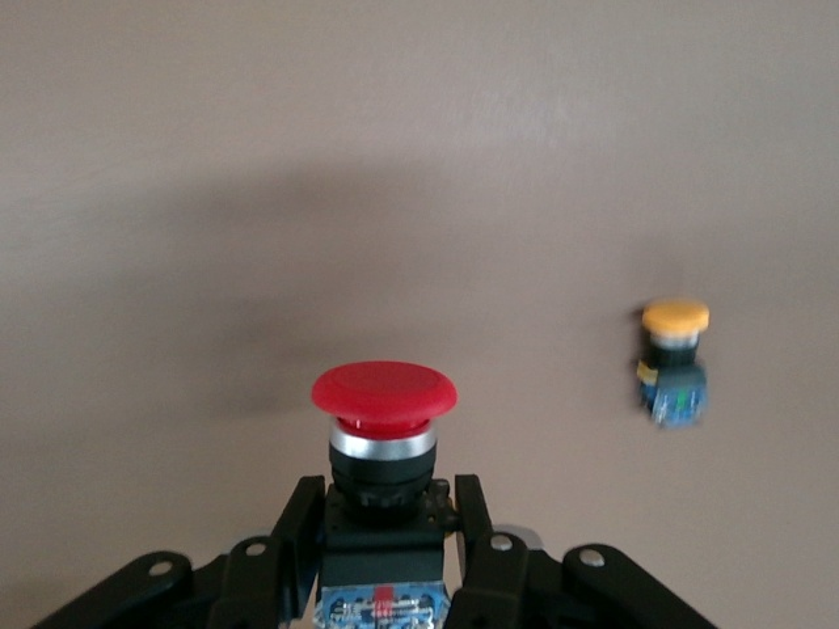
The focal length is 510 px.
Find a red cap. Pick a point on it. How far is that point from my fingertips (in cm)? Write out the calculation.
Where the fingertips would meet: at (389, 501), depth ≈ 16.4 cm
Red cap: at (383, 391), depth ≈ 13.6 cm
Forward = object depth - fingertip depth = 13.6 - 16.4 = -2.8 cm
Right of the fingertips ≈ 0.0 cm
Down from the fingertips ≈ -4.0 cm
Distance = √(forward² + right² + down²) = √((-2.8)² + 0.0² + (-4.0)²) = 4.9 cm
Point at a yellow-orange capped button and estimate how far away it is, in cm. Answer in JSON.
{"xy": [673, 361], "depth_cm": 32.4}
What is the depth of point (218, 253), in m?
0.319
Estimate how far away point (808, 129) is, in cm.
30.8
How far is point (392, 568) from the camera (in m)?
0.135
